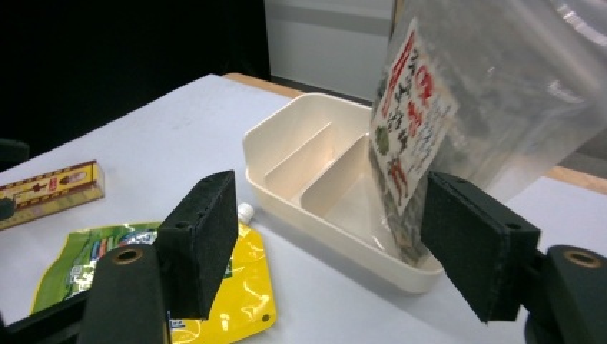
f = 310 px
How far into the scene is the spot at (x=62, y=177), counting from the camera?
40.3 centimetres
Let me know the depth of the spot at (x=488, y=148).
16.3 centimetres
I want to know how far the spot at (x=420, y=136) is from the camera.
21.6 centimetres
